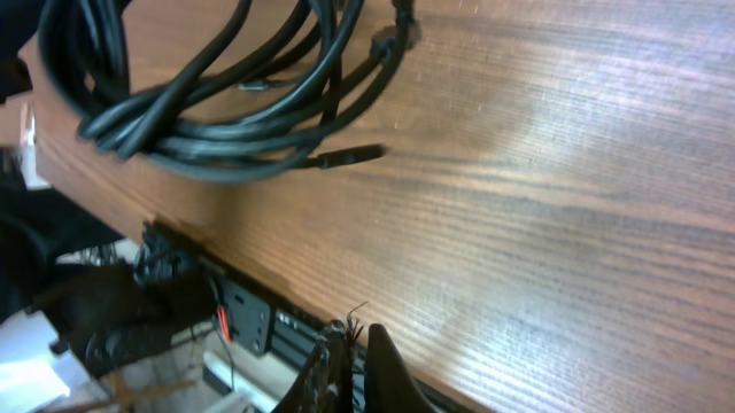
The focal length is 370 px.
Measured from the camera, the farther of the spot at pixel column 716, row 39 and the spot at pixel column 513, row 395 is the spot at pixel column 513, row 395.
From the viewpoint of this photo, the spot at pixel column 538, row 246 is 26.4 cm away.
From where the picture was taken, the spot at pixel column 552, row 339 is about 26.7 cm away.
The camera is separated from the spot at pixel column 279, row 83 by 36.6 cm.
